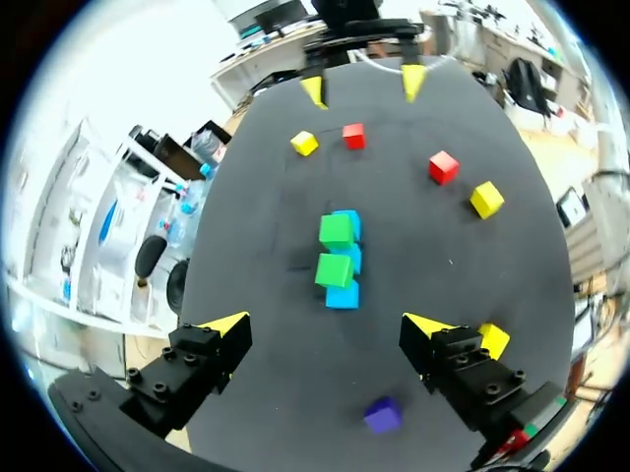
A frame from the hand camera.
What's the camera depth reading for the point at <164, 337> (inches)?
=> 40.9 inches
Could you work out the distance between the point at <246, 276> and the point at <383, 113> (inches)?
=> 15.2 inches
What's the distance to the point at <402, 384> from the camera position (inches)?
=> 7.1 inches
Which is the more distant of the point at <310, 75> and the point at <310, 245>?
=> the point at <310, 245>
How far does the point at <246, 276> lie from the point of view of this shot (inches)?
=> 11.9 inches
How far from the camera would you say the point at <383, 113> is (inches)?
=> 13.3 inches
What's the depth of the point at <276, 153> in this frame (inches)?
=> 15.3 inches
